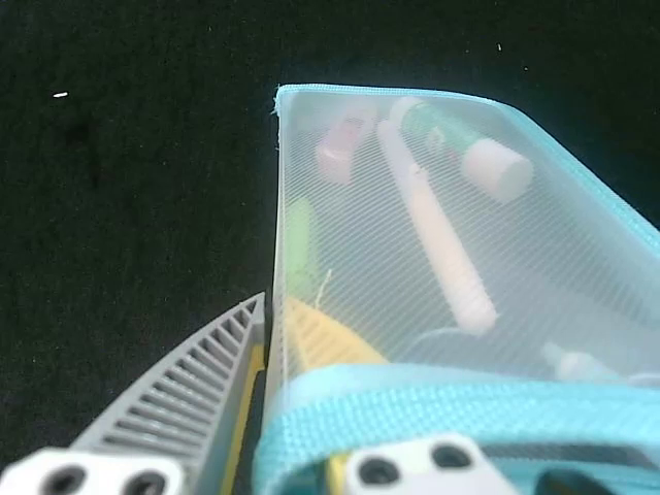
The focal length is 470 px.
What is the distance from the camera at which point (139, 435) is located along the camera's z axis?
0.269 feet

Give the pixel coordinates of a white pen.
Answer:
(439, 248)

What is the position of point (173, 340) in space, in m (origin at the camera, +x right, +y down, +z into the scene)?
(-0.076, 0.052, 0.247)

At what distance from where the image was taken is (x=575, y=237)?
202 mm

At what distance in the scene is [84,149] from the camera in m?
0.260

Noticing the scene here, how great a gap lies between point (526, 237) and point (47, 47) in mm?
274

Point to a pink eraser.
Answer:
(338, 153)

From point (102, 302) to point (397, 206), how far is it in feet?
0.531

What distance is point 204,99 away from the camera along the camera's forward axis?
0.263 m

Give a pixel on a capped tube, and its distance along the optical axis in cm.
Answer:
(464,143), 23.7 cm

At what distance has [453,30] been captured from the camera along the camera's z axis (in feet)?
0.878

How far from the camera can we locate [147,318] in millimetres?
249

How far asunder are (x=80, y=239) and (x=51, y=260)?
0.019 meters

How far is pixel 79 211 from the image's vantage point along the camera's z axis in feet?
0.838

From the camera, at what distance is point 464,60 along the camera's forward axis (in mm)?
266

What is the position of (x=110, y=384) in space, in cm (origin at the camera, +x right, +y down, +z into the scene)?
(-10.8, 7.4, 24.5)

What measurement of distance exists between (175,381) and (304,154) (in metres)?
0.162
